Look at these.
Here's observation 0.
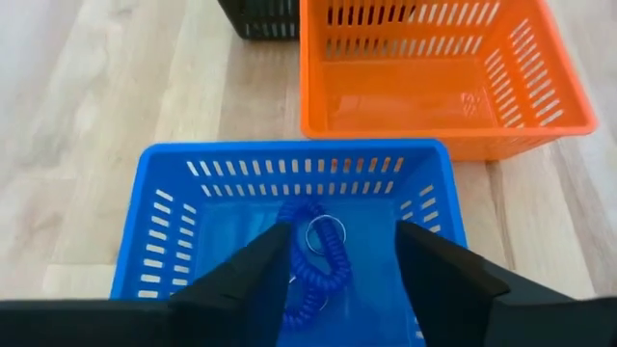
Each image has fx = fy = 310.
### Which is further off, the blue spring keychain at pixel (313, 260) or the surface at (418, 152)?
The blue spring keychain at pixel (313, 260).

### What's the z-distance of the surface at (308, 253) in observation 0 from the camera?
Approximately 19.2cm.

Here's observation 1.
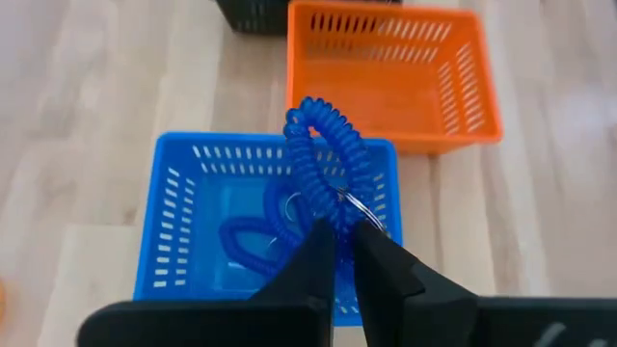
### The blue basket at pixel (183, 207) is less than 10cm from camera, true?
No.

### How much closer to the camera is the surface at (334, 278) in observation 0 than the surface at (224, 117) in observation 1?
8.6cm.

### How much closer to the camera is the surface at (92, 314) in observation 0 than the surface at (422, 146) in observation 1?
20.3cm.

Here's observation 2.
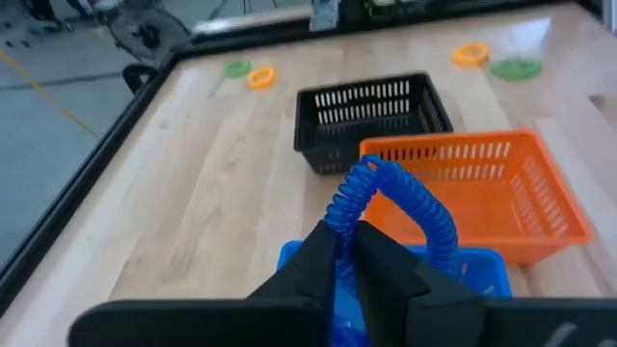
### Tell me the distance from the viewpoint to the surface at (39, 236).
Approximately 36.1cm.

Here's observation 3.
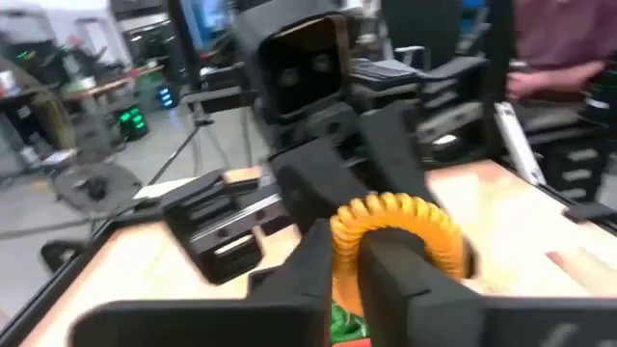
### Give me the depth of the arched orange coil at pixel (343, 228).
Approximately 9.7cm.

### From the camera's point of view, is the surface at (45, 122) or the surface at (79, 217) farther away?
The surface at (45, 122).

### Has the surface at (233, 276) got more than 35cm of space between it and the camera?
No.

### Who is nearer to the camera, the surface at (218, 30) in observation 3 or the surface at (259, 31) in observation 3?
The surface at (259, 31) in observation 3.

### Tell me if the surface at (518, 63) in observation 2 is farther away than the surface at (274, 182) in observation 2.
Yes.

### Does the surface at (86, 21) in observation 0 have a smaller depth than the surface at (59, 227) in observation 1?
No.

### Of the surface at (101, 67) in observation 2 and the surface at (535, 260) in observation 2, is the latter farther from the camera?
No.

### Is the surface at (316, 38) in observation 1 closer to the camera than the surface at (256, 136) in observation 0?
No.

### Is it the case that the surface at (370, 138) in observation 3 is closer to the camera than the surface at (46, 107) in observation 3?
Yes.

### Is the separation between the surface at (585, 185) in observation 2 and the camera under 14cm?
No.

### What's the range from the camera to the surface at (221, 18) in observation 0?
Approximately 27.1cm.

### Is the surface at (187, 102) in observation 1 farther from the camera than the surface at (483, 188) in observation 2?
No.

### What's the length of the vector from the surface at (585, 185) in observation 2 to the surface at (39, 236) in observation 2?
Approximately 58.4cm.

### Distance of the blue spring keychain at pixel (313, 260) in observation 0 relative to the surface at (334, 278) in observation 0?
Approximately 1.8cm.

